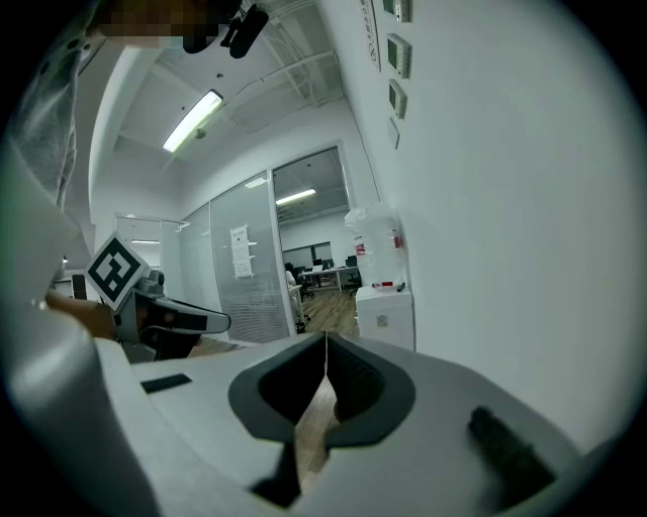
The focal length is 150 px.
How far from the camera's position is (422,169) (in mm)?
326

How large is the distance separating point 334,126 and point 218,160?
2.069 metres

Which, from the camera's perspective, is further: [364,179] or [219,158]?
[219,158]

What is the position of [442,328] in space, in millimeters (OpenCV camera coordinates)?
(331, 202, 351)

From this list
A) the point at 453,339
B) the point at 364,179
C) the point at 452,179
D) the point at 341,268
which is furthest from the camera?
the point at 341,268

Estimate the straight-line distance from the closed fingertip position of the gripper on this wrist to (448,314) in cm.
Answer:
38.9

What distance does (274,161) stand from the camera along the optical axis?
1737mm

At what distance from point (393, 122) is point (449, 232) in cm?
41.9

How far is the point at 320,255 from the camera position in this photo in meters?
4.630

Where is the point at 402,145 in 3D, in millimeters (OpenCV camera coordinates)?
(248, -364, 397)

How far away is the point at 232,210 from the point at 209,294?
143.6cm

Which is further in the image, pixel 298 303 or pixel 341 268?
pixel 341 268

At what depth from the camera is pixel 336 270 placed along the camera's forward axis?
447.4 cm

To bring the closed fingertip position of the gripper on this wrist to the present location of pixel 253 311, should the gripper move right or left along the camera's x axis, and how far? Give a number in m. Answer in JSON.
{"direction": "left", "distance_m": 0.969}

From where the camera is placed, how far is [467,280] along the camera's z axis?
8.89 inches

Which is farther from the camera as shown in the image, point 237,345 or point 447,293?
point 237,345

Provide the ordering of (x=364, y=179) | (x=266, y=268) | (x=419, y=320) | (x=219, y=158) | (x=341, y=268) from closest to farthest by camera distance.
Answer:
(x=419, y=320) → (x=364, y=179) → (x=266, y=268) → (x=219, y=158) → (x=341, y=268)

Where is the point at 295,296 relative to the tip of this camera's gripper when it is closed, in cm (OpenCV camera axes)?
(-47.3, 54.9, 223.1)

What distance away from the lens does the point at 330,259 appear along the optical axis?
456.4 centimetres

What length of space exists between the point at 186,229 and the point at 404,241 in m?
3.592

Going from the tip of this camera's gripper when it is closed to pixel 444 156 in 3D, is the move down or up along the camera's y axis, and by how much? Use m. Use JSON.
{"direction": "up", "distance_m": 0.246}

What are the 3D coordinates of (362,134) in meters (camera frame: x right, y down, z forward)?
(0.346, -1.183, 1.205)

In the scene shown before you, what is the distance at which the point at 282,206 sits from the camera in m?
4.346

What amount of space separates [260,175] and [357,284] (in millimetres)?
3601

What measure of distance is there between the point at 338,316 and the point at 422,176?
9.079 ft

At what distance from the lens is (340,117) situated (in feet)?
4.786

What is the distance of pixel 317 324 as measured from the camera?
8.244 ft
